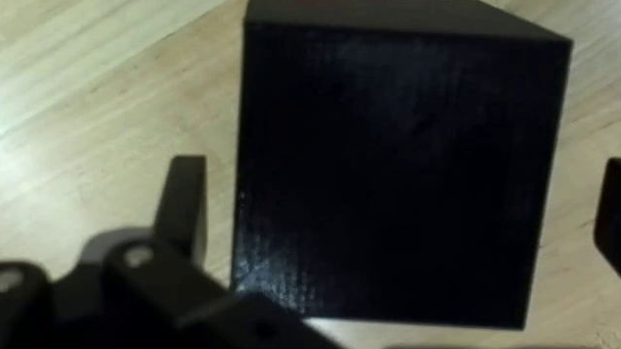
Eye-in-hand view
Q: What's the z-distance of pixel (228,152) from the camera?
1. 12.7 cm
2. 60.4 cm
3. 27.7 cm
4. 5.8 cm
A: 3. 27.7 cm
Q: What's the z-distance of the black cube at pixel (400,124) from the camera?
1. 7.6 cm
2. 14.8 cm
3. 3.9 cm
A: 2. 14.8 cm
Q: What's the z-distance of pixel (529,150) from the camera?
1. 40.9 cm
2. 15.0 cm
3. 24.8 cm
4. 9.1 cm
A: 2. 15.0 cm
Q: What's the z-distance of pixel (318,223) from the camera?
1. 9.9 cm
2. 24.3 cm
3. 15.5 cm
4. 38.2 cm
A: 3. 15.5 cm
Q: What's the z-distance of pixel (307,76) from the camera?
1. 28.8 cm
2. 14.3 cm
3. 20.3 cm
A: 2. 14.3 cm
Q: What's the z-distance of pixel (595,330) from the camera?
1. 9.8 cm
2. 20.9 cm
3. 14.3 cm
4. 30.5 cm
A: 4. 30.5 cm
